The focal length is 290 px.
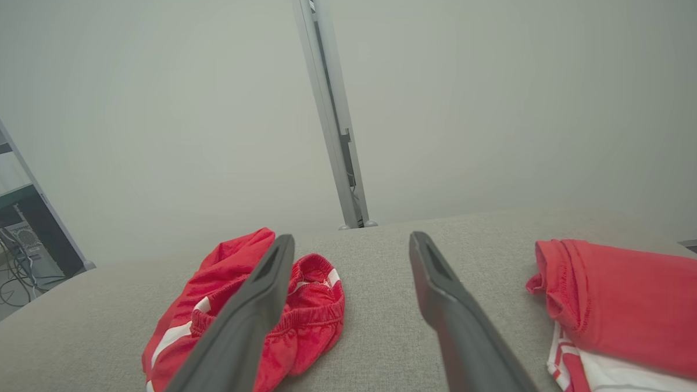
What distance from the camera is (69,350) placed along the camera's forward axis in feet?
1.037

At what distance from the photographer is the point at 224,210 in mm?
829

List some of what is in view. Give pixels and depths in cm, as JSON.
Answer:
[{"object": "jersey", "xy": [632, 297], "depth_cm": 20.9}, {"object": "garment", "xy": [301, 309], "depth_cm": 24.0}]

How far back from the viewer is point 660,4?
53.4cm

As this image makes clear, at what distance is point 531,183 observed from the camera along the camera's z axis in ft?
2.274

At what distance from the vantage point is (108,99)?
0.757 meters

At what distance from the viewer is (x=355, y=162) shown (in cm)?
74.5

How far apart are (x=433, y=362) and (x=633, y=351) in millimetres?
134

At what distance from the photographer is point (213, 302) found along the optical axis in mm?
233

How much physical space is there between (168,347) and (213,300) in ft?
0.147

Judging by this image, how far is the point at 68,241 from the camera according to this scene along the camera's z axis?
3.116 feet

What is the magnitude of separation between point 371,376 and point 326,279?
132 millimetres

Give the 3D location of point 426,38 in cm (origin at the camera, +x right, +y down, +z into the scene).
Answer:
(16.5, -33.3, 62.4)

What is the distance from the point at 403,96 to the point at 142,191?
2.585ft

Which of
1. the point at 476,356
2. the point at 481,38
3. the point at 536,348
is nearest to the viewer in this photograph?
the point at 476,356

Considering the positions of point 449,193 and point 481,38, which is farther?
point 449,193

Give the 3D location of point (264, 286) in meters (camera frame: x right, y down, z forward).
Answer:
(-0.023, 0.025, 0.078)

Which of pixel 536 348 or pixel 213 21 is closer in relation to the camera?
pixel 536 348
